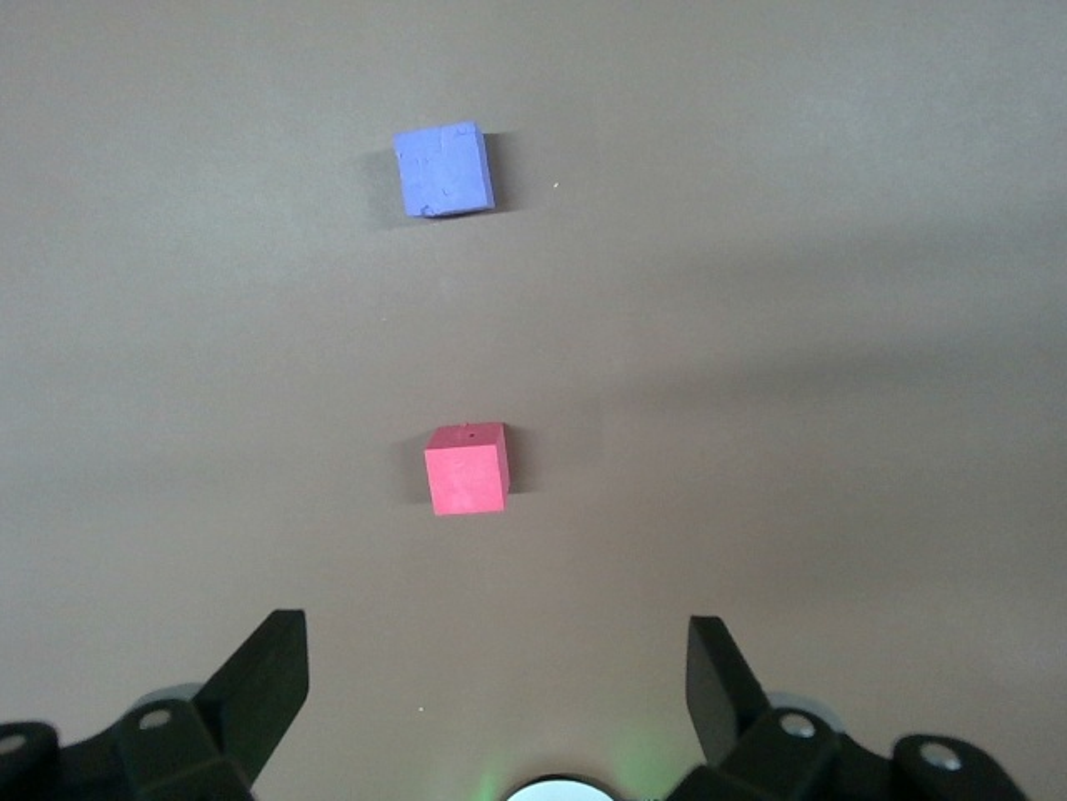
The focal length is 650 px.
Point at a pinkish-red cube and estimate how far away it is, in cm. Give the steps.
Pixel: (465, 469)
Endpoints: (463, 424), (470, 512)
Apparent size = sqrt((470 - 463)^2 + (512 - 424)^2) = 88 px
Real size ≈ 7.7 cm
Depth = focal length * real size / apparent size = 650 * 7.7 / 88 = 56.9 cm
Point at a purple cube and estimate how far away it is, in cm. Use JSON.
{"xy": [444, 169], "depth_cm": 46.9}
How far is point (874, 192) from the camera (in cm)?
51.8
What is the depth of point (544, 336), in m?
0.558
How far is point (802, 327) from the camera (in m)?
0.549
